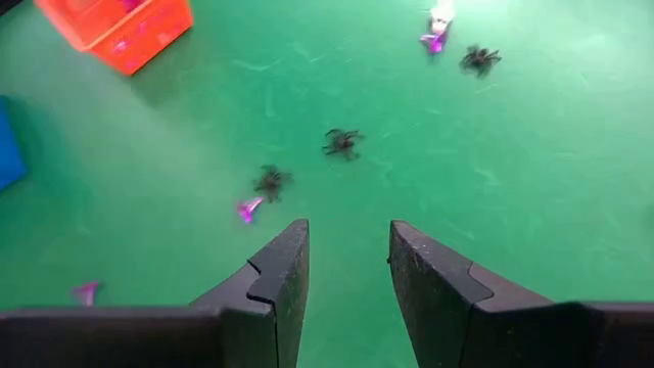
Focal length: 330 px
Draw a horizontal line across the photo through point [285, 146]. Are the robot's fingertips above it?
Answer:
No.
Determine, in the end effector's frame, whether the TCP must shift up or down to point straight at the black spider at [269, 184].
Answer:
Move the gripper down.
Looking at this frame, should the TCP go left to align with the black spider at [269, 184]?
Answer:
Yes
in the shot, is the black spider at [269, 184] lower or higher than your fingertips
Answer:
The black spider at [269, 184] is higher in the shot.
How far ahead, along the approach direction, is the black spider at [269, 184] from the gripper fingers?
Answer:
0.165 m along the approach axis.
